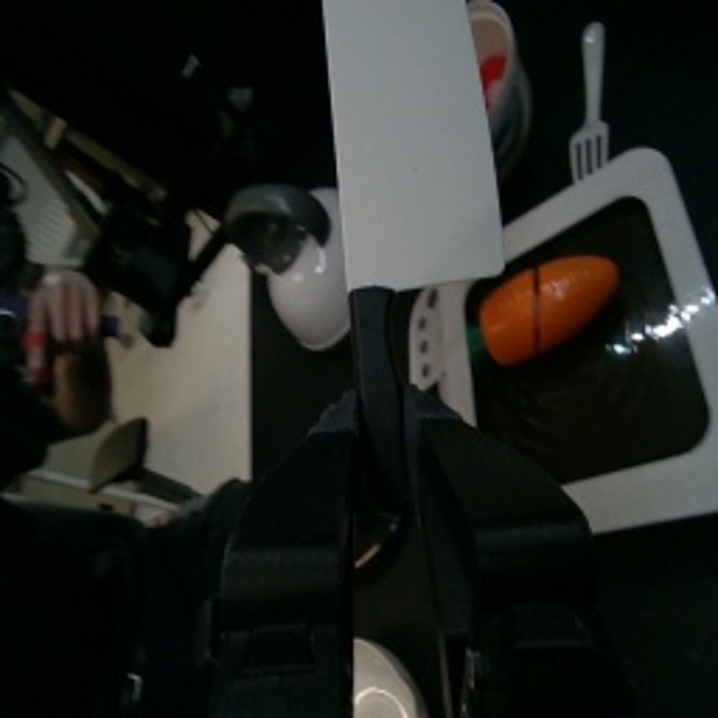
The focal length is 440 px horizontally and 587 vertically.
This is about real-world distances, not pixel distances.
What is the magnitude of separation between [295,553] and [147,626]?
1.807 ft

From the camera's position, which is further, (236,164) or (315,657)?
(236,164)

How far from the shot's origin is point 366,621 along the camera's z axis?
28.7 centimetres

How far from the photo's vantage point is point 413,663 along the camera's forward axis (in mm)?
258

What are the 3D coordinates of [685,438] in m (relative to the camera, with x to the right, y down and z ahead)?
(0.144, 0.027, 0.193)

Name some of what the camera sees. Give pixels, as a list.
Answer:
- blade [416, 144]

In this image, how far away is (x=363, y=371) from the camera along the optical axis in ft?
0.411

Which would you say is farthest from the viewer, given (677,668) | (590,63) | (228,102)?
(228,102)

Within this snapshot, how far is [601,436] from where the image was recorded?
218 mm

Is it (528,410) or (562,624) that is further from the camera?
(528,410)

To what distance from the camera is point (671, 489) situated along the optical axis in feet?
0.619

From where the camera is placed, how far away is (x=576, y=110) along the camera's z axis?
0.280 meters

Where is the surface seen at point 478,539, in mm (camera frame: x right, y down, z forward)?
(19, 23, 73)

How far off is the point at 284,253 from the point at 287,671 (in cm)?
28.8

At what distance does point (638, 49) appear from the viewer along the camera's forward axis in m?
0.262

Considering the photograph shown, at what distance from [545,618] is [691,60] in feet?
0.895

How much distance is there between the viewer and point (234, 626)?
0.233ft

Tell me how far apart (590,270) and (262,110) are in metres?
0.460
